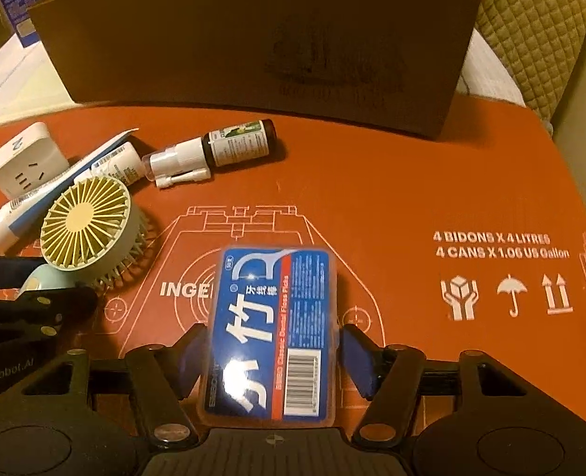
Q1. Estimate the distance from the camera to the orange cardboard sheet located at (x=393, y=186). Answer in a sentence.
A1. Relative to the camera, the orange cardboard sheet located at (x=393, y=186) sits at a depth of 216 millimeters.

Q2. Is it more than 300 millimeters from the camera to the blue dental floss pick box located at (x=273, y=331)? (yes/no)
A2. No.

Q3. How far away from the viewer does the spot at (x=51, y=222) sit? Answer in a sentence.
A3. The depth at the spot at (x=51, y=222) is 171 millimeters.

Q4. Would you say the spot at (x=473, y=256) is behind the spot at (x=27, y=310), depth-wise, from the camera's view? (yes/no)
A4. Yes.

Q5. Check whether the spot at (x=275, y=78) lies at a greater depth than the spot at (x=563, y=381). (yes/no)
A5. Yes.

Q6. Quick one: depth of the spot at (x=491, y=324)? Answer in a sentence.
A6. From the lens, the spot at (x=491, y=324) is about 166 millimeters away.

